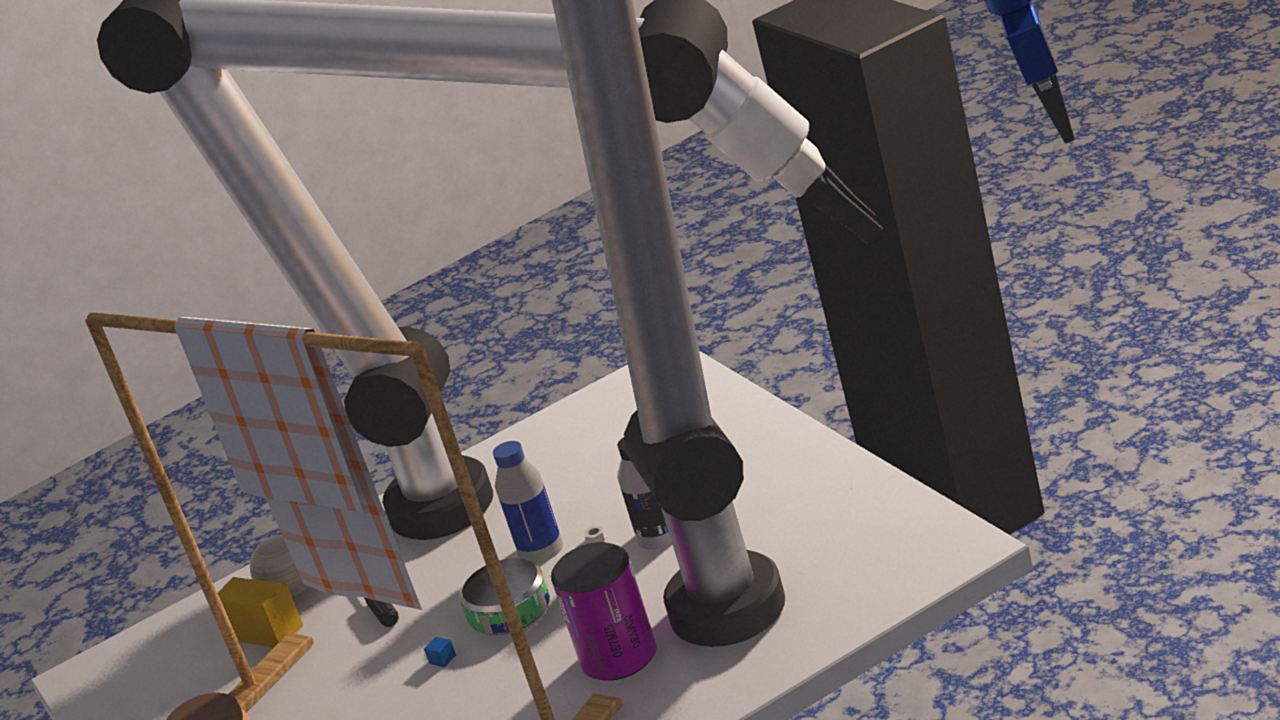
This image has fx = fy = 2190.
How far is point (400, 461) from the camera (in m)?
2.297
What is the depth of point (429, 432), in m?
2.283
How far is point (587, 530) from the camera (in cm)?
223.3
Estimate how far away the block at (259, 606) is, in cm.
222.1
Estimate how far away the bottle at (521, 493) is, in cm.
231.2
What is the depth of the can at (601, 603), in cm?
200.0
